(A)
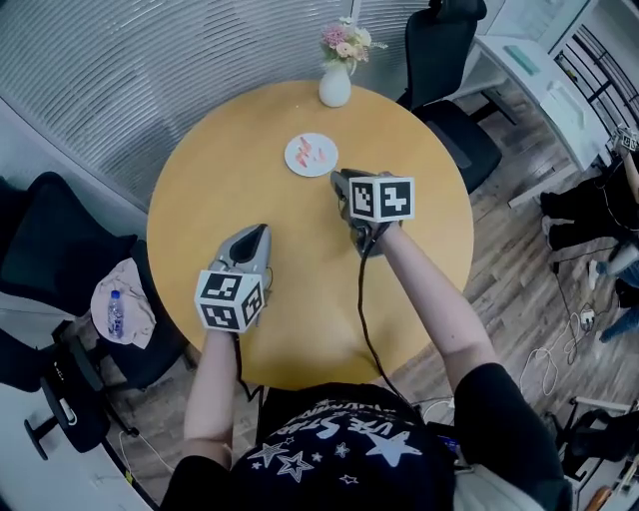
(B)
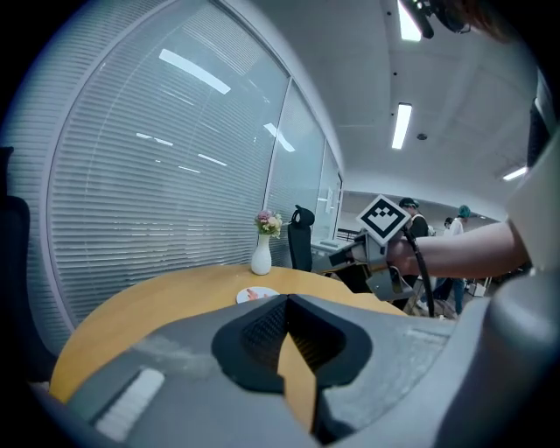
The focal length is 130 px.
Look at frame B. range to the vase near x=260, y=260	2.0 feet.
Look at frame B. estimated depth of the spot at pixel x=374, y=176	10.0 feet.
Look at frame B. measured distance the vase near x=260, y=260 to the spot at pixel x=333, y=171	8.1 feet.
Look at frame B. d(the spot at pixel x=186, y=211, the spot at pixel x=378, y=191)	12.9 feet.
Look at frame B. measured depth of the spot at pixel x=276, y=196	3.4 feet.
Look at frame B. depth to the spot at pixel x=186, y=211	1.7 feet.
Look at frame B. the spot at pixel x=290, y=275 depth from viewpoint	2.2 feet.
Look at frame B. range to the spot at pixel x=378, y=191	9.7 feet.
